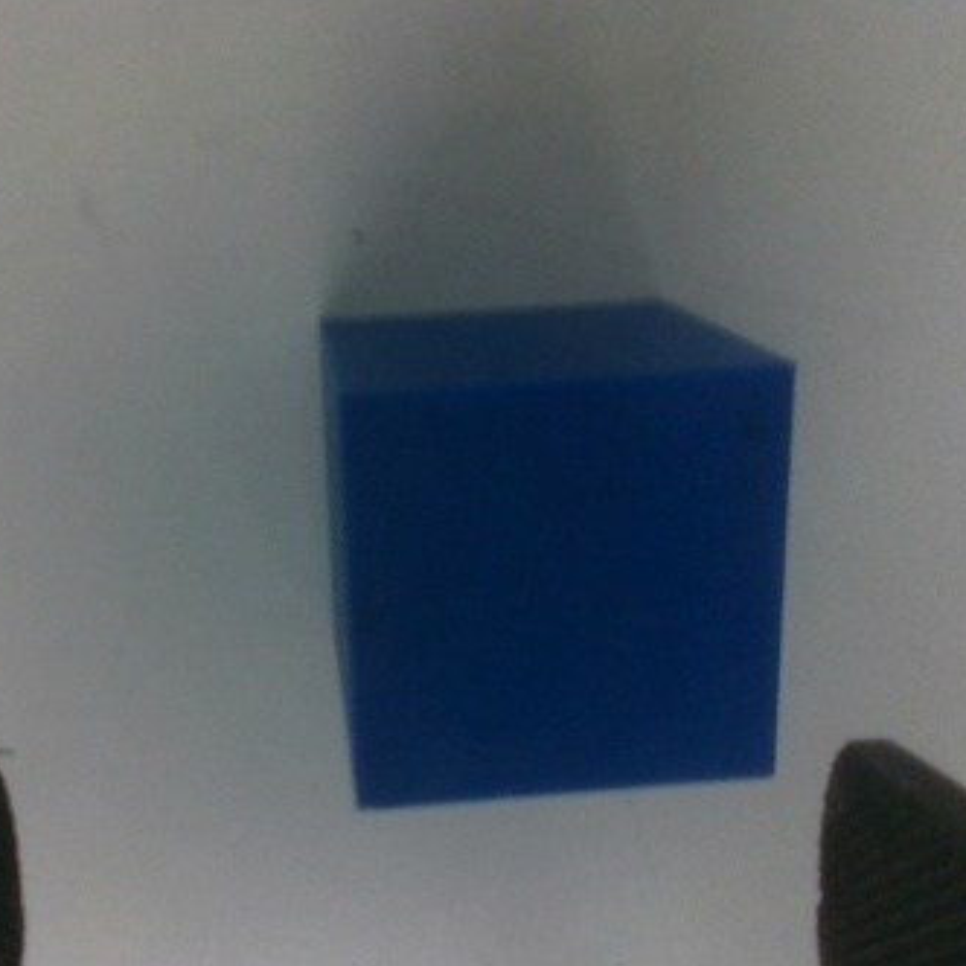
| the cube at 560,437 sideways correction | Right by 1.5 centimetres |
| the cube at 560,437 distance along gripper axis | 3.6 centimetres |
